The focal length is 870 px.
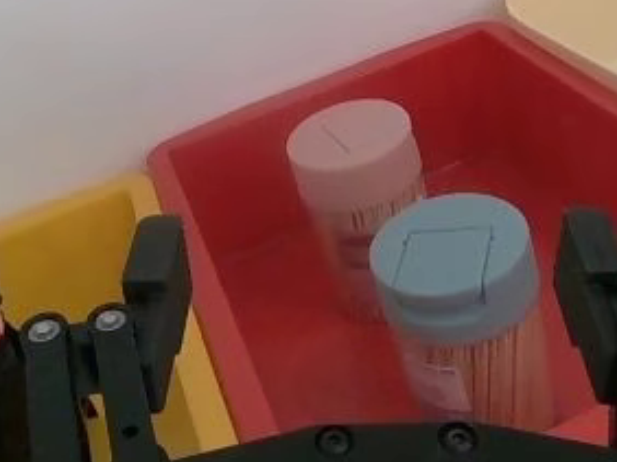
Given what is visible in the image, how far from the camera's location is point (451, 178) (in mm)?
434

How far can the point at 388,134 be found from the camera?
1.081ft

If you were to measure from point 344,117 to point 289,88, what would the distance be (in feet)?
0.252

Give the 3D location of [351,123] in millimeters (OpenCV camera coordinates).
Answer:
(17, -43, 343)

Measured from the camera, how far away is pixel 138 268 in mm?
160

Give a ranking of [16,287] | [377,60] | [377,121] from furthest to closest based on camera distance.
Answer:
[377,60] → [16,287] → [377,121]

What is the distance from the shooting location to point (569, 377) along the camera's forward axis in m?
0.310

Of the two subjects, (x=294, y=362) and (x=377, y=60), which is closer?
(x=294, y=362)

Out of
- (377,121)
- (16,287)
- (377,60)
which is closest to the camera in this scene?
(377,121)

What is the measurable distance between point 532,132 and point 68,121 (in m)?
0.212

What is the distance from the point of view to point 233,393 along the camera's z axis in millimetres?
260

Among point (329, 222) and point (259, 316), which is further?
point (259, 316)

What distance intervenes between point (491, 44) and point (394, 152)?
11.5cm

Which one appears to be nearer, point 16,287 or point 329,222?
point 329,222

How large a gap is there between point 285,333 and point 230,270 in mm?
59

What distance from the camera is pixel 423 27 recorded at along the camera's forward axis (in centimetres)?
42.8

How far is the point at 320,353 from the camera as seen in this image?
1.193ft

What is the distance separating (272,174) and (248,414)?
0.182 metres

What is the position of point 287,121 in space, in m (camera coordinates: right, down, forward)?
(-0.009, -0.052, 0.408)

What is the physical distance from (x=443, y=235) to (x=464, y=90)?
173 millimetres

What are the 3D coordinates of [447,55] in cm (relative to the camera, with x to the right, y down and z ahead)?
(6.8, -8.5, 41.3)

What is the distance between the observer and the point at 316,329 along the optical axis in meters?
0.375

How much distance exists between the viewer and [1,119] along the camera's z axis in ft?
1.244
